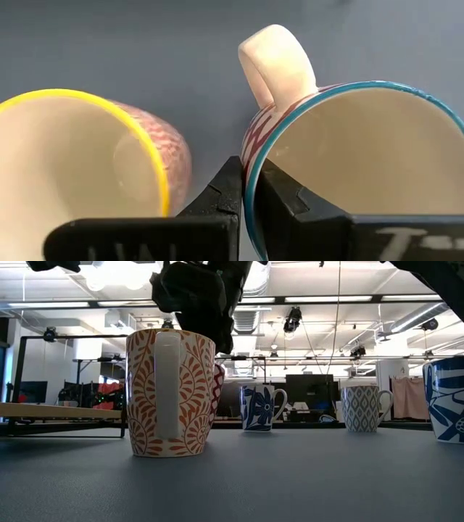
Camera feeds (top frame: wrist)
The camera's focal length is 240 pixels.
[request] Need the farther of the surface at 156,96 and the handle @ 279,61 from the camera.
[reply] The surface at 156,96
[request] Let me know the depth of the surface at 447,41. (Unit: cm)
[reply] 17.4 centimetres
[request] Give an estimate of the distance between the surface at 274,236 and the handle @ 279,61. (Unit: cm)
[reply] 6.1 centimetres
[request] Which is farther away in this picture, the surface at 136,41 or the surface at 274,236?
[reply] The surface at 136,41
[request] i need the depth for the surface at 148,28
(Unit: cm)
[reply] 17.0 centimetres
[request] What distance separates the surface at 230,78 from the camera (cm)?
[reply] 17.2 centimetres
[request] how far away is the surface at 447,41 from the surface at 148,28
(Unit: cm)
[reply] 22.1 centimetres
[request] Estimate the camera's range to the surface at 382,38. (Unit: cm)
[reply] 17.4 centimetres
